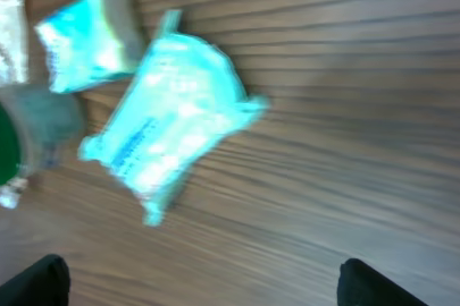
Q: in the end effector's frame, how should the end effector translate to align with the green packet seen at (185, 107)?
1.6 cm left, 0.1 cm up
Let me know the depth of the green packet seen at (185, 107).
21.2 cm
